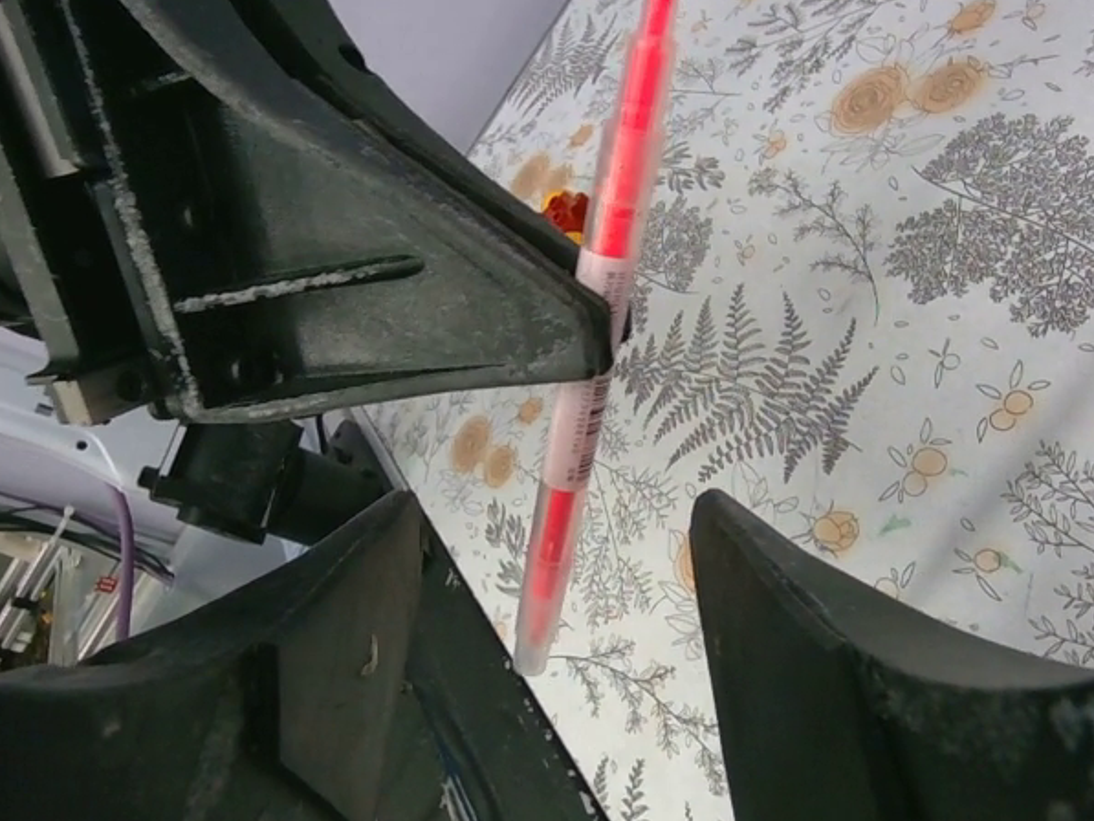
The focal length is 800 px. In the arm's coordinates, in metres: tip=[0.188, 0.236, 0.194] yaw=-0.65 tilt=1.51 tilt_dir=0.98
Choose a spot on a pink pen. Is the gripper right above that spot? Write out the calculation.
Pink pen: pixel (634, 132)
Spot straight below the gripper: (579, 515)
Error right in the image ≈ 0.048 m
Error up in the image ≈ 0.036 m
Image right, in the arm's axes = (cos(yaw), sin(yaw)) = (cos(-0.65), sin(-0.65)) = (0.796, -0.605)
Image up, in the arm's axes = (-sin(yaw), cos(yaw)) = (0.605, 0.796)
Move = error right · image right + error up · image up = 0.048 · (0.796, -0.605) + 0.036 · (0.605, 0.796) = (0.060, 0.000) m
Goal = tip + move = (0.188, 0.236) + (0.060, 0.000) = (0.248, 0.236) m
Length of the move = √(0.060² + 0.000²) = 0.060 m
Lined up (within 0.02 m)? 0.060 ≥ 0.02, so no
